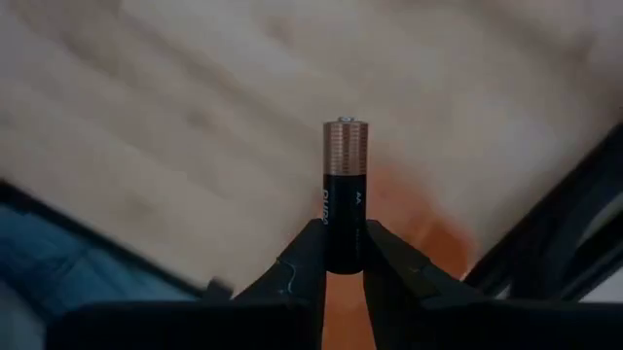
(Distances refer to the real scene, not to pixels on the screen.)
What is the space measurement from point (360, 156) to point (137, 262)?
1.027 ft

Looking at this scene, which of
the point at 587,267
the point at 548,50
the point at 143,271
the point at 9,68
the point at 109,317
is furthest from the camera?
the point at 143,271

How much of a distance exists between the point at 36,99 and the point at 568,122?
422 millimetres

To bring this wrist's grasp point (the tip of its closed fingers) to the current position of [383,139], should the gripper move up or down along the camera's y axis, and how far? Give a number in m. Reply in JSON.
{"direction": "up", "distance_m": 0.048}

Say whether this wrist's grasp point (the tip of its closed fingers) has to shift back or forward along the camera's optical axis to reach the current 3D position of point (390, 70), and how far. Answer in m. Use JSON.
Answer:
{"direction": "forward", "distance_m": 0.116}

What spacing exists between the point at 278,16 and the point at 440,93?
127 mm

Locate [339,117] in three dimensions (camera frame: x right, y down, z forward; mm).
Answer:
(19, -47, 242)

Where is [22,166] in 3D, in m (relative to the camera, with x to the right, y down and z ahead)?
(-0.275, -0.011, 0.295)

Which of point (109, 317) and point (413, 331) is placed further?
point (413, 331)

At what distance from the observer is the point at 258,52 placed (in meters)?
0.231

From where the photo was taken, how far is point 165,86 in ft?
0.817

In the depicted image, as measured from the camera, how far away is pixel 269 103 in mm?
245

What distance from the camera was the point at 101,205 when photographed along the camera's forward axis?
30.1 cm

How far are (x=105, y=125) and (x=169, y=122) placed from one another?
6.0cm

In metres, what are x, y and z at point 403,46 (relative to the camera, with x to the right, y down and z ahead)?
(0.062, -0.091, 0.218)

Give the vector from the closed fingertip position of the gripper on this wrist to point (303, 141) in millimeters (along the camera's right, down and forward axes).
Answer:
(-19, -48, 144)

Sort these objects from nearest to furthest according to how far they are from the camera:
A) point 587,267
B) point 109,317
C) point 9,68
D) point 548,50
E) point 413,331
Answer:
1. point 109,317
2. point 413,331
3. point 548,50
4. point 587,267
5. point 9,68

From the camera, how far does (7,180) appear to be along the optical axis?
11.93 inches

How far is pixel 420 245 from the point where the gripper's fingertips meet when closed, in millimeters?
189

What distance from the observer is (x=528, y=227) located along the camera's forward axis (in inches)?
9.69

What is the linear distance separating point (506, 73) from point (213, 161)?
23.3 cm

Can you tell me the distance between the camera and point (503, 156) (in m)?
0.238

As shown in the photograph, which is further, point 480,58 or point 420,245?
point 420,245

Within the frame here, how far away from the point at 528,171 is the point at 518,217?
0.130 ft

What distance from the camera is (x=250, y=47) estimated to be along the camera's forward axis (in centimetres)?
23.0

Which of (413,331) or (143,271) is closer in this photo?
(413,331)

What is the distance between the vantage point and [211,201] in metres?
0.285
